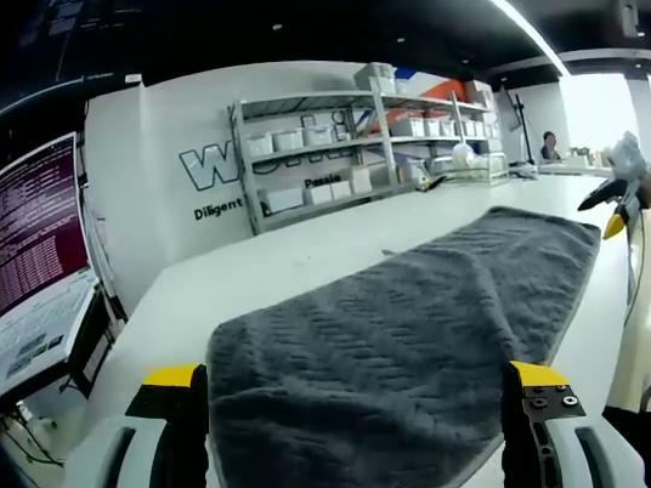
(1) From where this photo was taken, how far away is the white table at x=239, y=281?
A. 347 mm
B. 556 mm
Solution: B.
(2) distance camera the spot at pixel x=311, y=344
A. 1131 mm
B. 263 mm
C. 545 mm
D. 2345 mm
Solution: B.
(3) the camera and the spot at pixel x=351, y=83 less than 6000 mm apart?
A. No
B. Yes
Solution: B.
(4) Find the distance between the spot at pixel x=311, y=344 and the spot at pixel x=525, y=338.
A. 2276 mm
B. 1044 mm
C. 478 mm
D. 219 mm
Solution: D.
